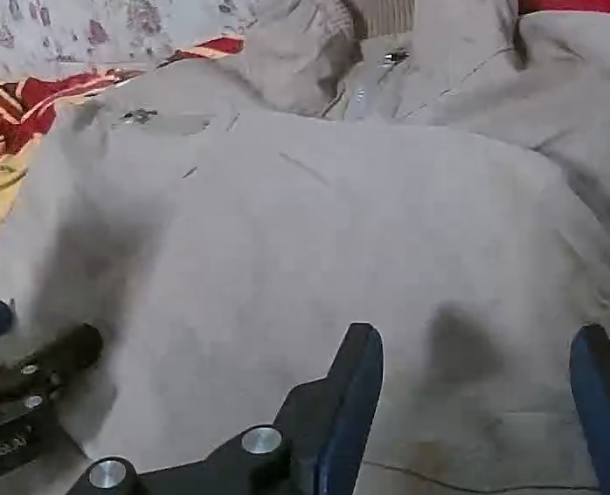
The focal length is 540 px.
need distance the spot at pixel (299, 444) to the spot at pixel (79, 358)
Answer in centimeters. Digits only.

16.9

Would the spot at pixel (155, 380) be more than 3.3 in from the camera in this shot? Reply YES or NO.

YES

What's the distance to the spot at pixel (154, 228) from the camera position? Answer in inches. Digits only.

9.8

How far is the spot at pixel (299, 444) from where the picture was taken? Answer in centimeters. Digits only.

8.4

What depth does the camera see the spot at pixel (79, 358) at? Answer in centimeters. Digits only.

21.9

